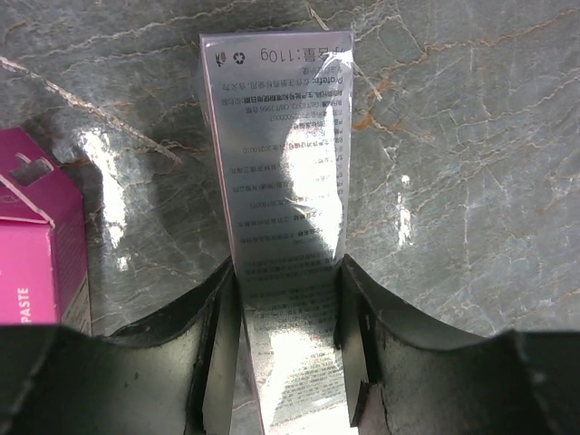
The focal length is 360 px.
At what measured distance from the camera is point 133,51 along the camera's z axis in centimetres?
12.2

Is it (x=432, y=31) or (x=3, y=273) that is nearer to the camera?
(x=3, y=273)

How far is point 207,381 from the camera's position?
0.076m

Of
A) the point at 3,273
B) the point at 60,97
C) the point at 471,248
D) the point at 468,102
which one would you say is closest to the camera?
the point at 3,273

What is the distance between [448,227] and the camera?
0.620 ft

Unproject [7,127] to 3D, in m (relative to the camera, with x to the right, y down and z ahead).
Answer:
(-0.097, -0.031, 0.118)

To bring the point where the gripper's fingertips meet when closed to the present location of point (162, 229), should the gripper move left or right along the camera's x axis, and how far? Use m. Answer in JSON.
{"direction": "left", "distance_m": 0.052}

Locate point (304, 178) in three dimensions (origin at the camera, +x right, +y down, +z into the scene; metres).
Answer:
(0.003, -0.013, 0.111)

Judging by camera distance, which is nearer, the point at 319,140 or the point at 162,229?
the point at 319,140

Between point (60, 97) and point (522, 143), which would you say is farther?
point (522, 143)

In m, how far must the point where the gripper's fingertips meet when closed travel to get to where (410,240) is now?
0.072

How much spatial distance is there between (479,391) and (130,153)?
13.2 cm

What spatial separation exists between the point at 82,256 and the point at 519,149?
0.699 ft

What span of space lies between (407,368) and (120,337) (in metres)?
0.053

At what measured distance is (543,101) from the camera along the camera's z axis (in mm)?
183

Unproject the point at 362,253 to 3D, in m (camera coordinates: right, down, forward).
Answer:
(0.034, 0.017, 0.177)

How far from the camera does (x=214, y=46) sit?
92 mm

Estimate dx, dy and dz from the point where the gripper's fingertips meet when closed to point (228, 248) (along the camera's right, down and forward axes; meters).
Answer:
(-0.027, -0.006, 0.006)

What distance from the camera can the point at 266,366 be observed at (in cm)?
13.3

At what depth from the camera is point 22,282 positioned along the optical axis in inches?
3.90

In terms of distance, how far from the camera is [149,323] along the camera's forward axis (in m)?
0.079

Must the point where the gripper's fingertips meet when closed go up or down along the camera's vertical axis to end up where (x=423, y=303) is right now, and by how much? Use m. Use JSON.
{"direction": "down", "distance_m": 0.029}

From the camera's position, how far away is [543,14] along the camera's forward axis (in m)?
0.167

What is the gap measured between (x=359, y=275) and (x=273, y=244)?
0.030 m

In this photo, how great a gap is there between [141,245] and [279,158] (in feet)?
0.242

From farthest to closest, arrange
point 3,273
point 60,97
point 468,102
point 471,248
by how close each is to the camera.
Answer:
point 471,248 > point 468,102 > point 60,97 > point 3,273

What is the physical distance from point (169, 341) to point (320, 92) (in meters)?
0.077
